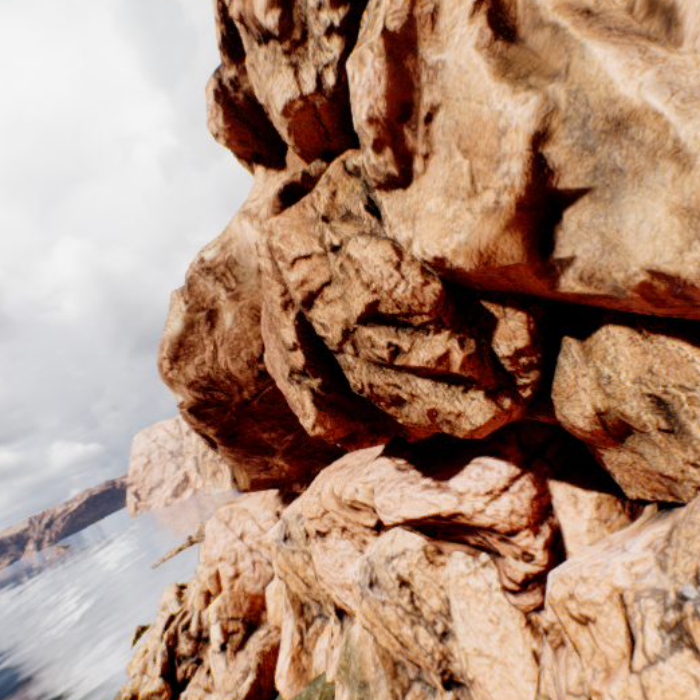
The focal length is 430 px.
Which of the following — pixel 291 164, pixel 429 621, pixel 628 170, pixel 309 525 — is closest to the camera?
pixel 628 170

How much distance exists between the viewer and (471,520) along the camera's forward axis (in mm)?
13882

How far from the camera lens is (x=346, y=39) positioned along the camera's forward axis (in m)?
12.3

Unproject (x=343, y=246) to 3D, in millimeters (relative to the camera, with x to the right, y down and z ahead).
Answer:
(-179, -2493, 10509)

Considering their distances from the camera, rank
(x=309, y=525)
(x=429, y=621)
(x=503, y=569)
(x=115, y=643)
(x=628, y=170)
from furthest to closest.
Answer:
(x=115, y=643), (x=309, y=525), (x=429, y=621), (x=503, y=569), (x=628, y=170)

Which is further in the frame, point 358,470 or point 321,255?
point 358,470

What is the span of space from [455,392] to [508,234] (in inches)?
167

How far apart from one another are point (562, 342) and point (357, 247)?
5162mm

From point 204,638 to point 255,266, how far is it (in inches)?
1205

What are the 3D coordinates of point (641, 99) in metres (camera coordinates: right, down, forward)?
(3.49, -2.99, 5.45)

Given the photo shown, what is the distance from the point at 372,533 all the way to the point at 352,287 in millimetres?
13595

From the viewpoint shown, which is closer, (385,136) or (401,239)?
(385,136)

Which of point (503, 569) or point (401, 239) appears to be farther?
point (503, 569)

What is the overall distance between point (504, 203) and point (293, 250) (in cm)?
572

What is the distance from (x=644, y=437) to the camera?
364 inches

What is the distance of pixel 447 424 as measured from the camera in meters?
11.3

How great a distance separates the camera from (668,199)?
542 centimetres

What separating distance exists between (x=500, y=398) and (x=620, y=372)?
98.7 inches

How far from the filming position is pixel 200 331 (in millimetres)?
23300

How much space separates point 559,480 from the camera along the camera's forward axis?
14145 millimetres

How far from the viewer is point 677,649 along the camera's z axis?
685 centimetres

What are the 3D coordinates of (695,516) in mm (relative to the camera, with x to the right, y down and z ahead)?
(6014, 2936, 7627)

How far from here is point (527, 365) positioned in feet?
33.1
